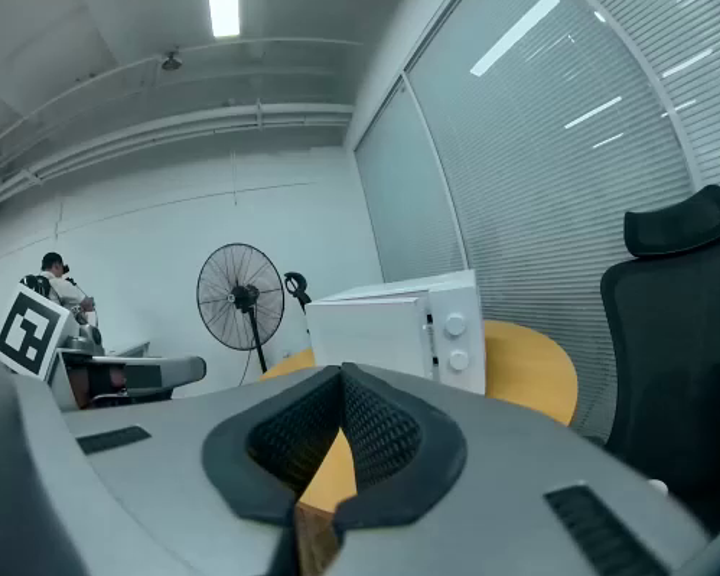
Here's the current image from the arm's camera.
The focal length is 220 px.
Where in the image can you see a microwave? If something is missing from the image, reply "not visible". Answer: (406, 325)
